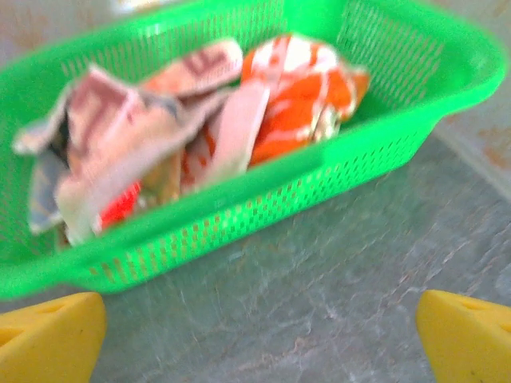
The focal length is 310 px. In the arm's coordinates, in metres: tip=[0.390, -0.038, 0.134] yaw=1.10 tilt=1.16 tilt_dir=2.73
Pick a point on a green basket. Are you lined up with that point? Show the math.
Green basket: pixel (263, 187)
Going straight down, the gripper lands at: (288, 377)
Gap right in the picture ≈ -0.002 m
Gap up in the picture ≈ 0.075 m
Picture right, in the arm's axes = (cos(yaw), sin(yaw)) = (cos(1.10), sin(1.10)) = (0.454, 0.891)
Picture up, in the arm's axes = (-sin(yaw), cos(yaw)) = (-0.891, 0.454)
Move = gap right · picture right + gap up · picture up = -0.002 · (0.454, 0.891) + 0.075 · (-0.891, 0.454) = (-0.068, 0.032) m
Target = tip + move = (0.390, -0.038) + (-0.068, 0.032) = (0.322, -0.006) m
Distance to move = √((-0.068)² + 0.032²) = 0.075 m
Lined up (within 0.02 m)? 0.075 ≥ 0.02, so no
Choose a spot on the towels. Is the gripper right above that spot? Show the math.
Towels: pixel (128, 136)
Going straight down, the gripper lands at: (288, 377)
Gap right in the picture ≈ -0.089 m
Gap up in the picture ≈ 0.124 m
Picture right, in the arm's axes = (cos(yaw), sin(yaw)) = (cos(1.10), sin(1.10)) = (0.454, 0.891)
Picture up, in the arm's axes = (-sin(yaw), cos(yaw)) = (-0.891, 0.454)
Move = gap right · picture right + gap up · picture up = -0.089 · (0.454, 0.891) + 0.124 · (-0.891, 0.454) = (-0.151, -0.023) m
Target = tip + move = (0.390, -0.038) + (-0.151, -0.023) = (0.239, -0.061) m
Distance to move = √((-0.151)² + (-0.023)²) = 0.153 m
Lined up (within 0.02 m)? 0.153 ≥ 0.02, so no
